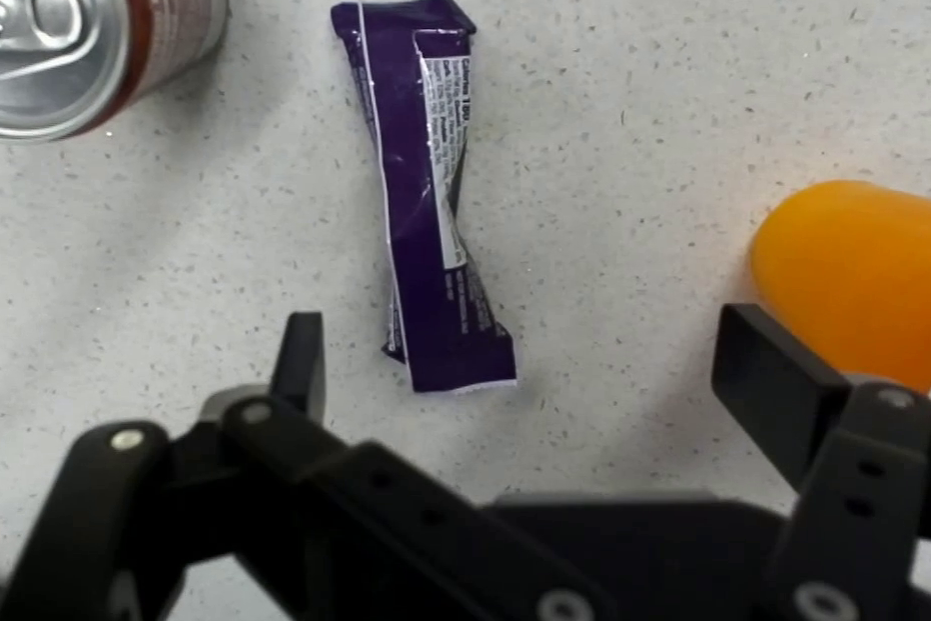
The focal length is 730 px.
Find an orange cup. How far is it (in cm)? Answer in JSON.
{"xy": [877, 273], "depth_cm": 20.7}
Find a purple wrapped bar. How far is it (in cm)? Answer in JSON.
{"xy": [427, 192], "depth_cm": 23.9}
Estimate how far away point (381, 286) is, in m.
0.288
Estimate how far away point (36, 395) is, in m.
0.306
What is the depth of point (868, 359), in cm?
20.0
